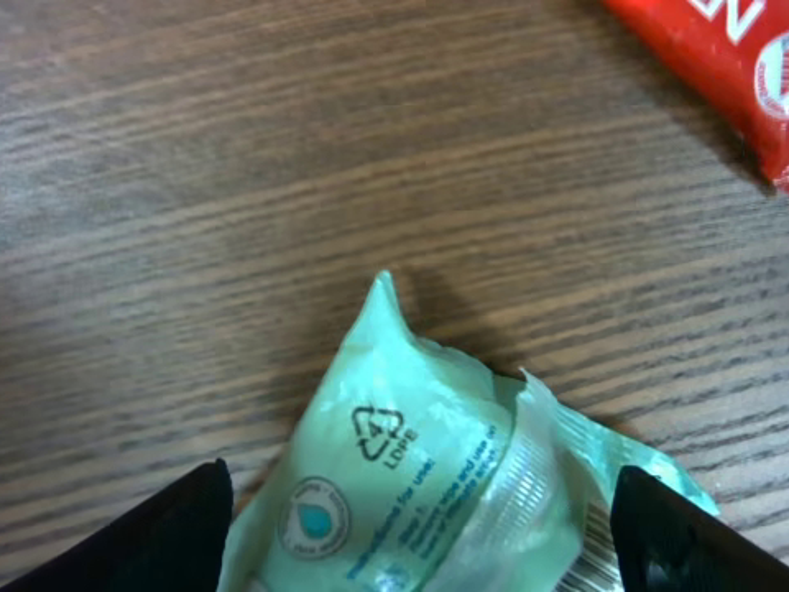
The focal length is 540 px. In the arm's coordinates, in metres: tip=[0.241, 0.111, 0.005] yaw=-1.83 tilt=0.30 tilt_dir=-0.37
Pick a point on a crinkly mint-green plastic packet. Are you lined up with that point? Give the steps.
Crinkly mint-green plastic packet: pixel (438, 490)
Going straight down, the gripper lands at: (419, 490)
Offset right in the picture ≈ 0.003 m
Offset up in the picture ≈ 0.005 m
Picture right, in the arm's axes = (cos(yaw), sin(yaw)) = (cos(-1.83), sin(-1.83)) = (-0.256, -0.967)
Picture up, in the arm's axes = (-sin(yaw), cos(yaw)) = (0.967, -0.256)
Move = offset right × picture right + offset up × picture up = 0.003 × (-0.256, -0.967) + 0.005 × (0.967, -0.256) = (0.004, -0.004) m
Goal = tip + move = (0.241, 0.111) + (0.004, -0.004) = (0.245, 0.107) m
Distance to move = √(0.004² + (-0.004)²) = 0.006 m
Lined up (within 0.02 m)? 0.006 < 0.02, so yes
